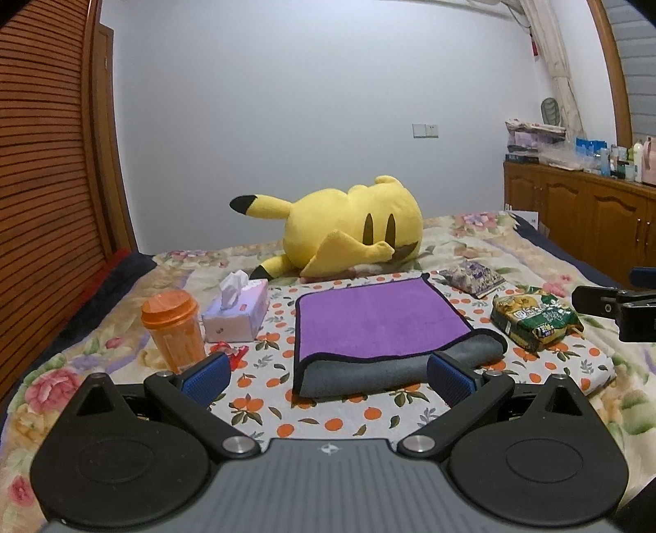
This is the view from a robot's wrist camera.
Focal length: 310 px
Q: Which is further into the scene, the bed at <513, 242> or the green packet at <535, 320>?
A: bed
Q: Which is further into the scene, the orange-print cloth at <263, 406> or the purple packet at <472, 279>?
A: purple packet
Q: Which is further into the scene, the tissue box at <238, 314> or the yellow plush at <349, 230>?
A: yellow plush
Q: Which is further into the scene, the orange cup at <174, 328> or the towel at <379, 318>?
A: towel
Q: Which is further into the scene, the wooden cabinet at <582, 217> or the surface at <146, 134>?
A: surface at <146, 134>
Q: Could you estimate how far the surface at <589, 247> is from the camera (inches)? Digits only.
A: 43.8
